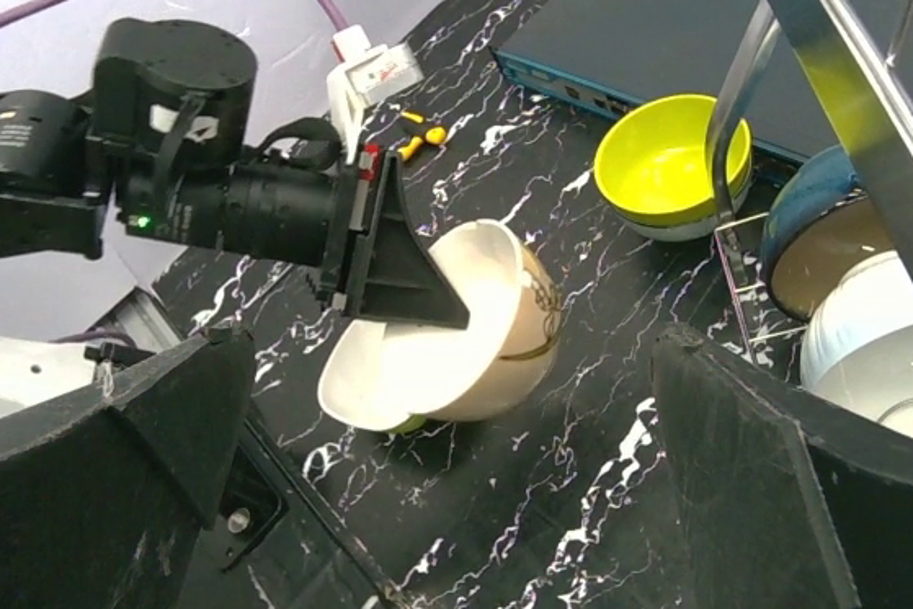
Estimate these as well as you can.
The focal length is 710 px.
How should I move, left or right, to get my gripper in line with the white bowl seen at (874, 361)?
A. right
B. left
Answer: A
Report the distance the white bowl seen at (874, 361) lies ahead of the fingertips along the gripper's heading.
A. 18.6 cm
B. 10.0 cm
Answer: B
